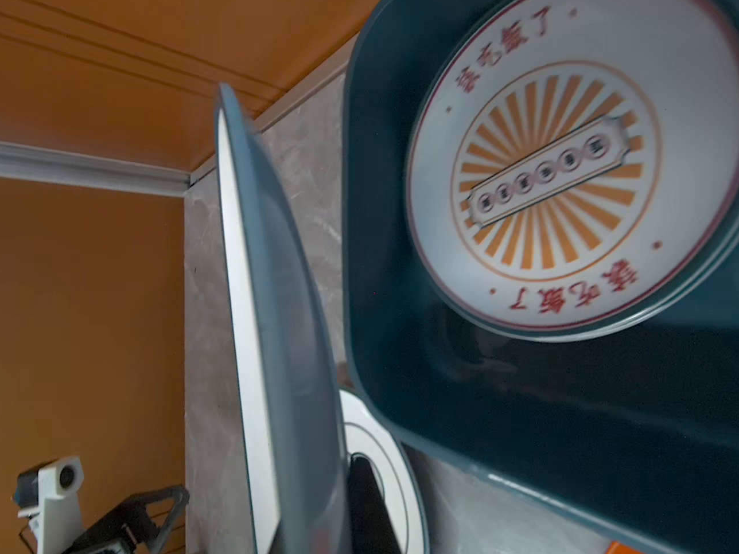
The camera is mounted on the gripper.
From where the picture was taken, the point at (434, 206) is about 0.26 meters away.
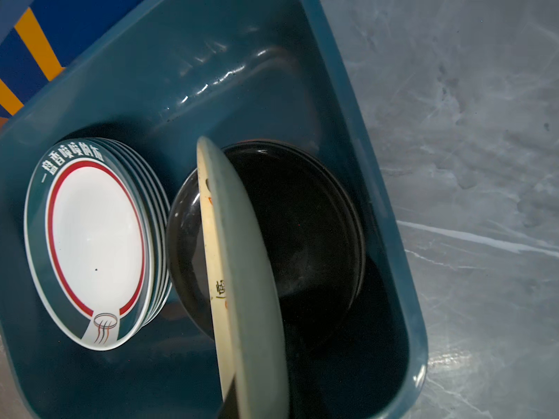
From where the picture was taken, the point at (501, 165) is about 0.15 meters away.
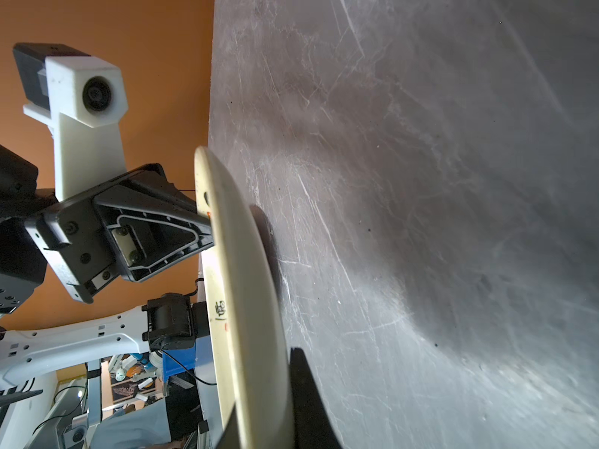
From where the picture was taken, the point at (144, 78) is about 0.52 meters away.
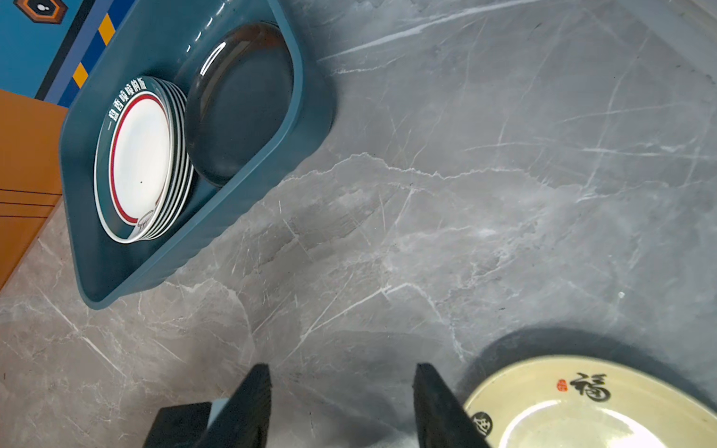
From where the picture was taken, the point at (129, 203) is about 0.37 meters away.
